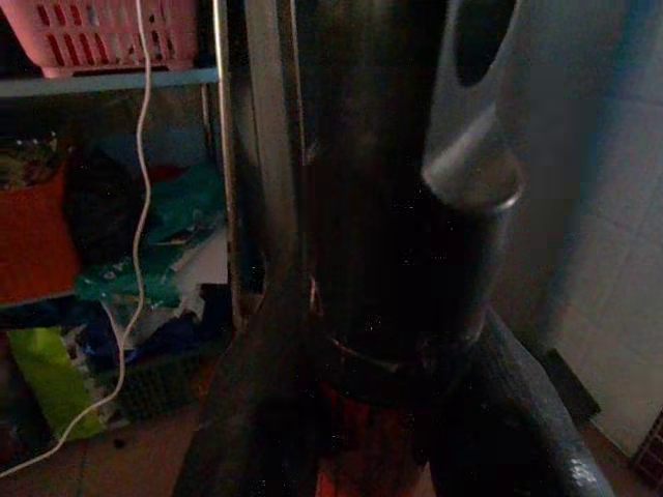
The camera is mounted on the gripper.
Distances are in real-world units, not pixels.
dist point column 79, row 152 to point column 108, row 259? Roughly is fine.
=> approx. 0.33 m
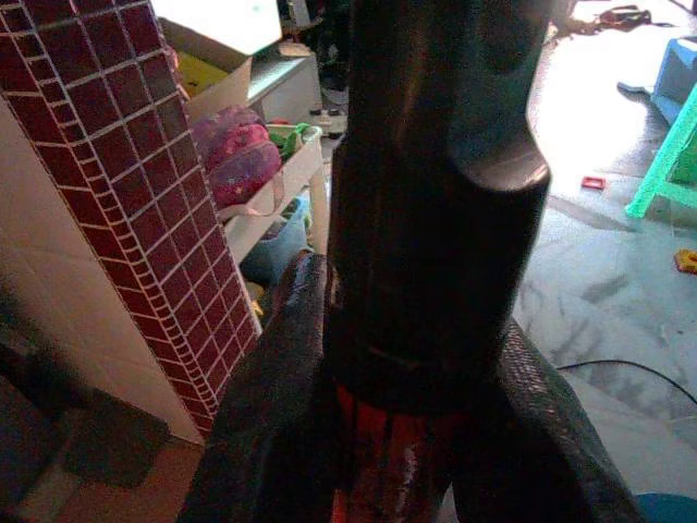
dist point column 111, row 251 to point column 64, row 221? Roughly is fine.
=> approx. 0.06 m
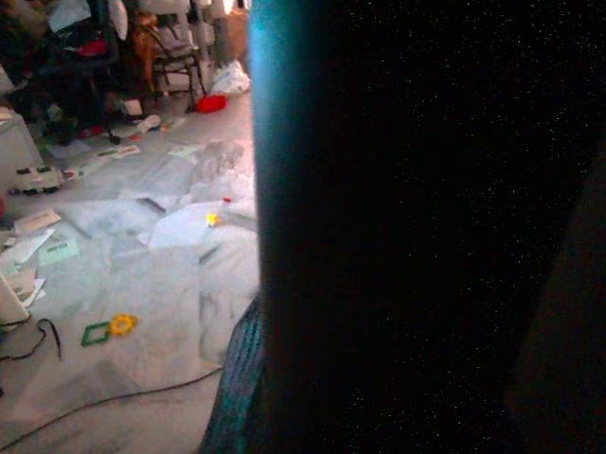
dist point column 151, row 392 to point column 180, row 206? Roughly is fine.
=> approx. 0.85 m
